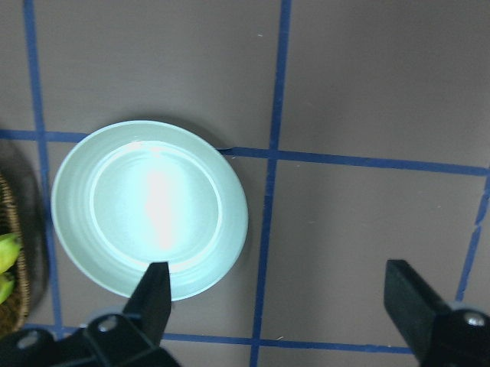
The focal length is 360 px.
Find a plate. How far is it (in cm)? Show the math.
Location: (145, 194)
Opposite edges: (51, 201), (247, 217)
Apparent span = sqrt((247 - 51)^2 + (217 - 201)^2) = 197 px
True span: about 19.7 cm
Depth = focal length * true span / apparent span = 360 * 19.7 / 197 = 36.0 cm
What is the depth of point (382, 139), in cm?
36.6
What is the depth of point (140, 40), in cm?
33.9
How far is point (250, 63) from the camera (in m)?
0.345
